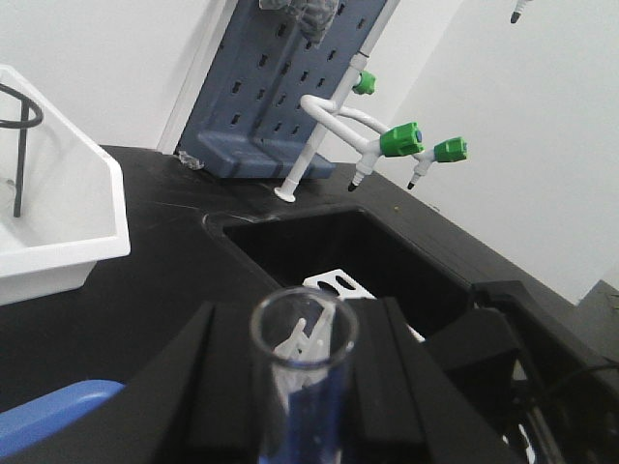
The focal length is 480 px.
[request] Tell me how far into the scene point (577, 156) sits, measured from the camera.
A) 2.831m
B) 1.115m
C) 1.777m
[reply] B)
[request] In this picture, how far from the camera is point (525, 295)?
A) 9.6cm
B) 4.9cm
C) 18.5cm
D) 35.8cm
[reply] C)
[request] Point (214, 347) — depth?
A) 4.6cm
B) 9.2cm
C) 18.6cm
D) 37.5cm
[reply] B)
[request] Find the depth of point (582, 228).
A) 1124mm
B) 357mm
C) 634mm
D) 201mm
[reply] A)
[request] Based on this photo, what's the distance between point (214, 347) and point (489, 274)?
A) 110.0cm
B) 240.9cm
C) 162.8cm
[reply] A)
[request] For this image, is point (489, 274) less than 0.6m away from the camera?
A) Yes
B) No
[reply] B)
